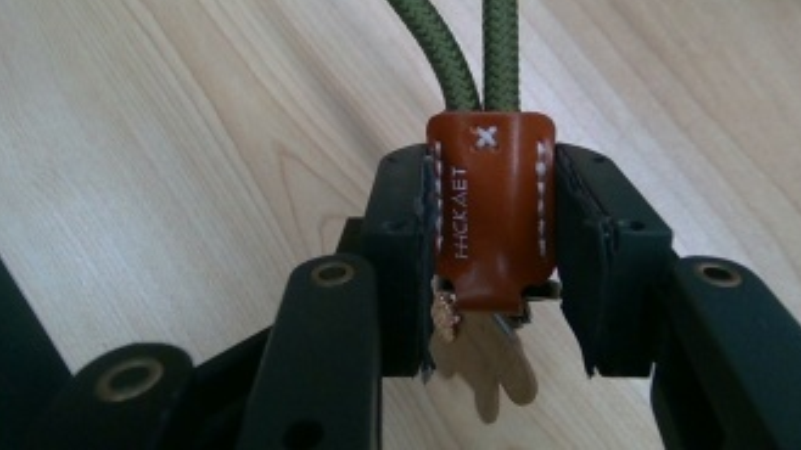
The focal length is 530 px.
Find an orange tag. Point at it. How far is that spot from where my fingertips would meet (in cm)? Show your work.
Where the fingertips would meet: at (489, 188), depth ≈ 11.2 cm
Orange tag: at (493, 149), depth ≈ 9.0 cm
Ahead = object depth - fingertip depth = 9.0 - 11.2 = -2.2 cm
Right of the fingertips ≈ -0.1 cm
Down from the fingertips ≈ -0.8 cm
Distance = sqrt(ahead^2 + right^2 + down^2) = sqrt((-2.2)^2 + (-0.1)^2 + (-0.8)^2) = 2.3 cm
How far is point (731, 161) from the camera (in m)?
0.191
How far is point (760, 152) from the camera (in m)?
0.191
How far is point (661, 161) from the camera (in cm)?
19.0
